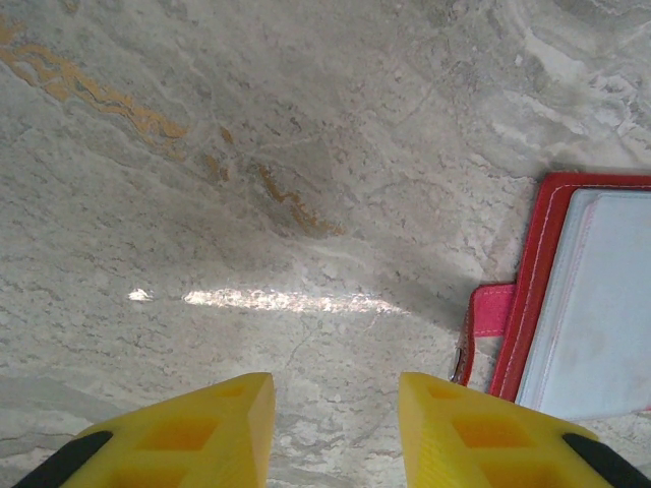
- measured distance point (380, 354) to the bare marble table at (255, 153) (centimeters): 8
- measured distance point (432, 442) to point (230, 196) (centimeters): 8
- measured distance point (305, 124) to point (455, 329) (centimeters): 9
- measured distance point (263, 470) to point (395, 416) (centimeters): 9
